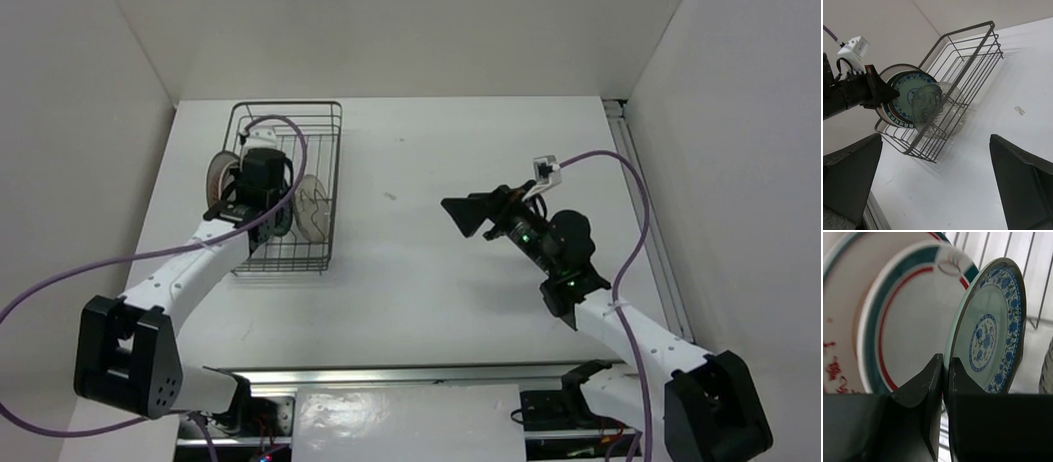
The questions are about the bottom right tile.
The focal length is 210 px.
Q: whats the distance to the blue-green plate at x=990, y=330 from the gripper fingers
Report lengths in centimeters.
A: 5.9 cm
